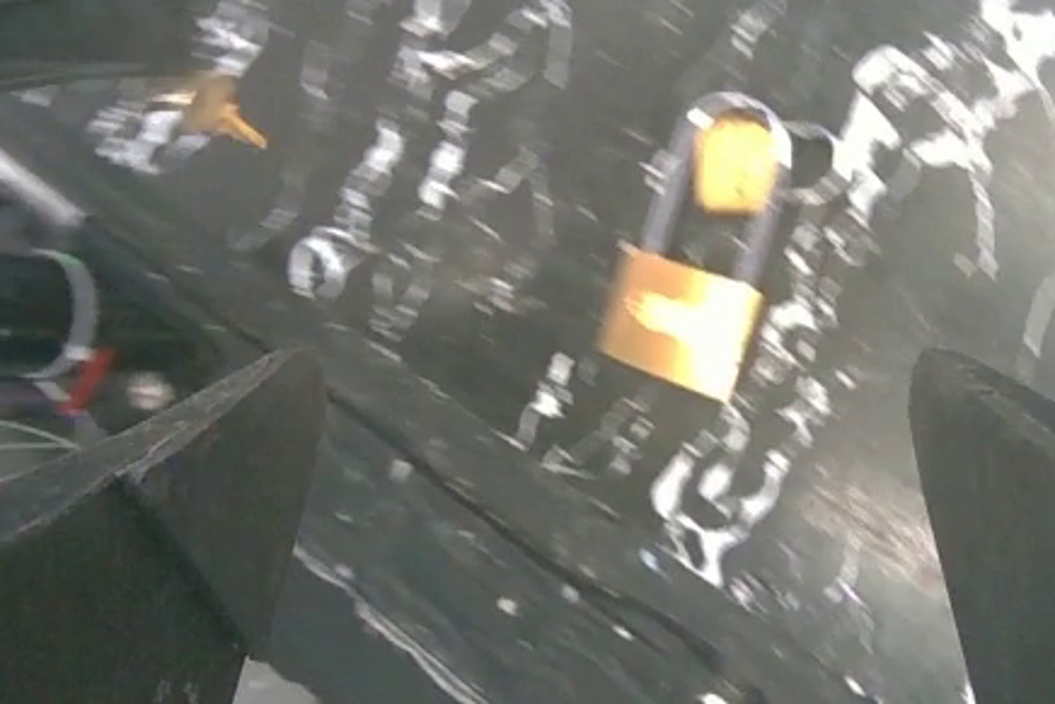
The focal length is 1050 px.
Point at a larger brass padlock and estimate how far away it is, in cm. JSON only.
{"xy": [681, 310], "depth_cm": 40.6}
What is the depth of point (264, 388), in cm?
12.8
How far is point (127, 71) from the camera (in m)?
0.259
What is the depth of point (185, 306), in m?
0.524
